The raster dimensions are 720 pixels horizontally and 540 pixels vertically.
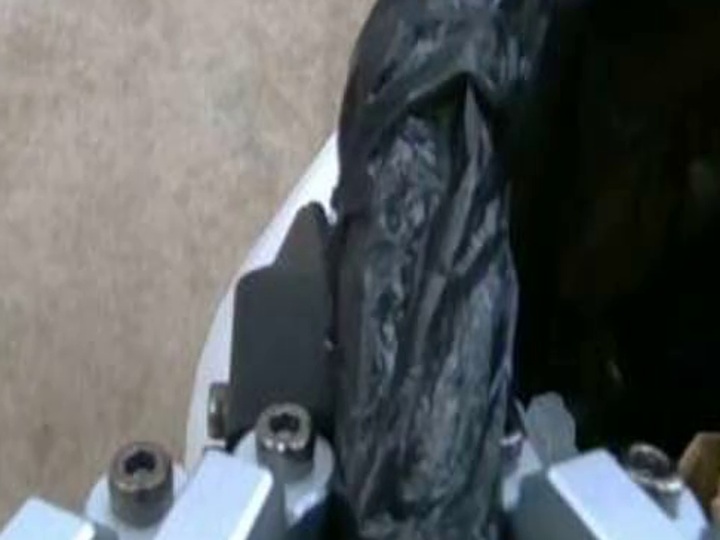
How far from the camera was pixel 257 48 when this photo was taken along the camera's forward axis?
1.937 ft

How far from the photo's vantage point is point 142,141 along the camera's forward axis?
0.512 meters

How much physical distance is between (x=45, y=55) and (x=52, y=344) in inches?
7.46

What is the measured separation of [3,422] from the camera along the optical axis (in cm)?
39.5

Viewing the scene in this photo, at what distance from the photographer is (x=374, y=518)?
85 millimetres

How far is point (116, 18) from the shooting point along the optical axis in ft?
1.832

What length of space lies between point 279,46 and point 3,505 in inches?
13.71

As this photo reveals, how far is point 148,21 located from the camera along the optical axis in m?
0.568

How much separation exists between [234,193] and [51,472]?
0.197m

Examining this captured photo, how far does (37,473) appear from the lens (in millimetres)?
389

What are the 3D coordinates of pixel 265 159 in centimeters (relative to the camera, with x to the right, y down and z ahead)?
(-7.2, -6.2, 54.1)

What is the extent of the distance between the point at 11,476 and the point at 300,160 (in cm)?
26.9

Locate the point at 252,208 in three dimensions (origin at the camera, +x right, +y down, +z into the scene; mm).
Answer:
(-78, -33, 517)

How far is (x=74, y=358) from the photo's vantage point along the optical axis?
42.5 cm

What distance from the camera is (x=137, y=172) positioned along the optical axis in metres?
0.499

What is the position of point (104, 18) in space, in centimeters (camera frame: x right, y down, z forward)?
(-20.4, -15.0, 55.5)
